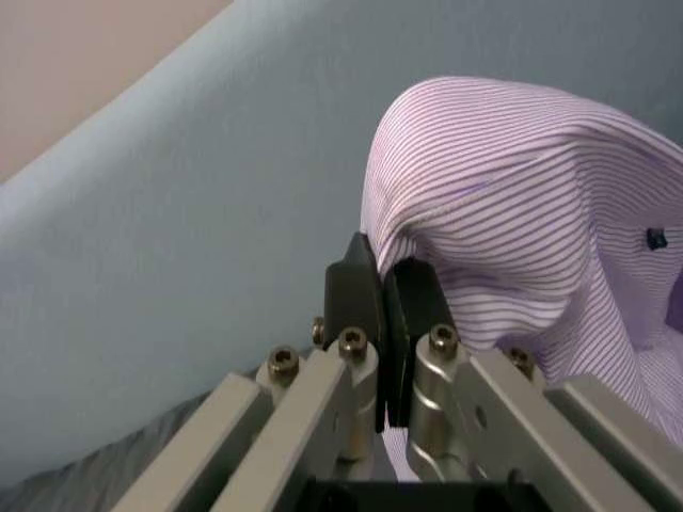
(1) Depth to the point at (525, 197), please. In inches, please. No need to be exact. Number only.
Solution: 4
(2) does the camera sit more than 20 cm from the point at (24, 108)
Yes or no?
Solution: Yes.
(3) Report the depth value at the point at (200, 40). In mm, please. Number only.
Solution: 432
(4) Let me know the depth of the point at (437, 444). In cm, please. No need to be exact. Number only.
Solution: 9
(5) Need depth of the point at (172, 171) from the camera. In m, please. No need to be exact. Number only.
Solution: 0.46
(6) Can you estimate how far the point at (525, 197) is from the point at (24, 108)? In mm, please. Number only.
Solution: 691
